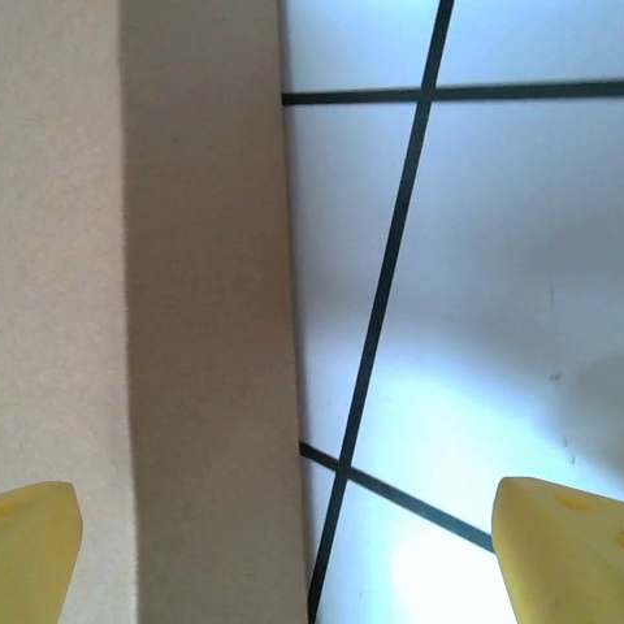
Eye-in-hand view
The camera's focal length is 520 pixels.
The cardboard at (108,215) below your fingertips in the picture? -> No.
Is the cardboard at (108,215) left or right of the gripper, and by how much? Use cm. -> 4.1 cm to the left, approximately.
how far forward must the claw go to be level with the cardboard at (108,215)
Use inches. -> 2.0 in along the approach axis.
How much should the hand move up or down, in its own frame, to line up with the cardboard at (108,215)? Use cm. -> The gripper should go 4.0 cm up.
